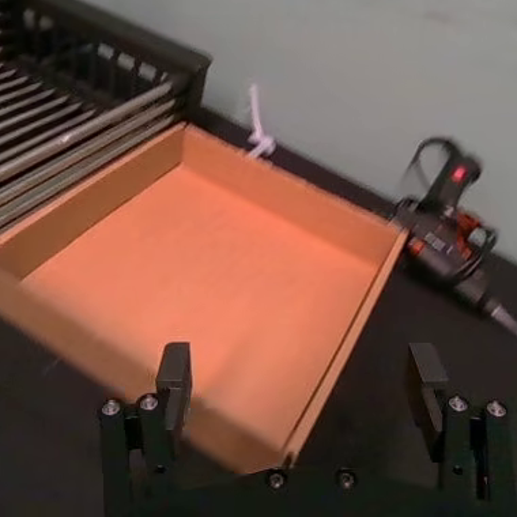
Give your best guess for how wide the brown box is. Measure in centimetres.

19.8 centimeters

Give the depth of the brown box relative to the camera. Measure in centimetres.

38.7 centimeters

